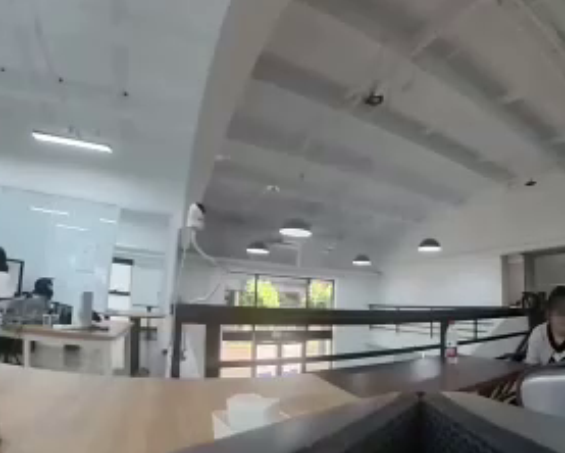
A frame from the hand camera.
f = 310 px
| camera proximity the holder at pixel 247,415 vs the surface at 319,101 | holder at pixel 247,415 |
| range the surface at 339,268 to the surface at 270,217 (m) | 1.97 |
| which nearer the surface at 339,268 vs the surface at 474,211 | surface at 474,211 |
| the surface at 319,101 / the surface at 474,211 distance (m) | 4.05 |
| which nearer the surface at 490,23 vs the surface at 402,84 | surface at 490,23 |
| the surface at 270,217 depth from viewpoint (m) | 7.35 |
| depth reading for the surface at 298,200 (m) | 6.91 |
